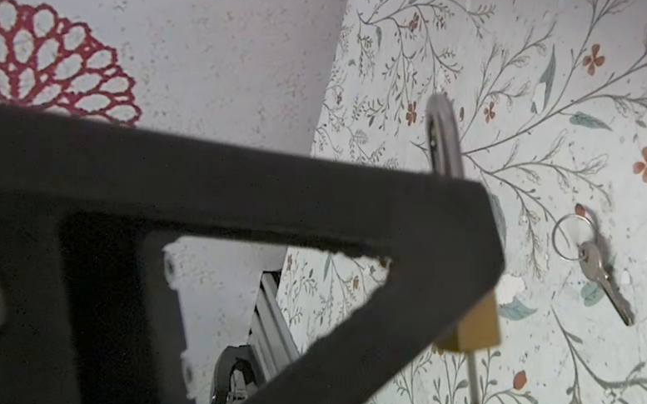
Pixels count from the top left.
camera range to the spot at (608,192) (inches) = 8.8
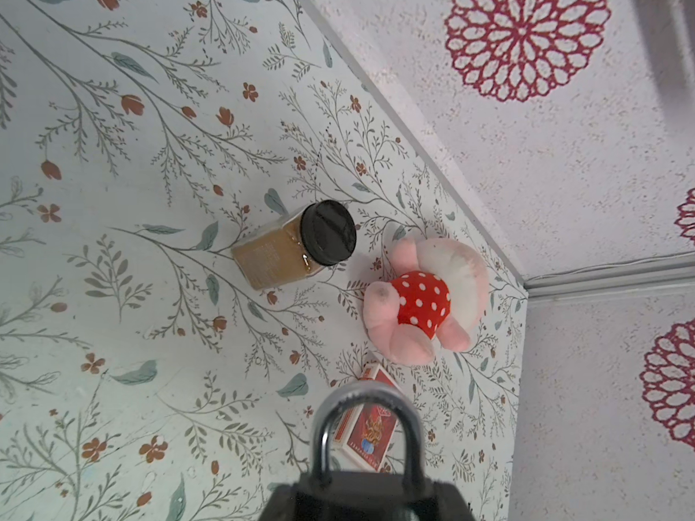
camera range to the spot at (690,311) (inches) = 23.0
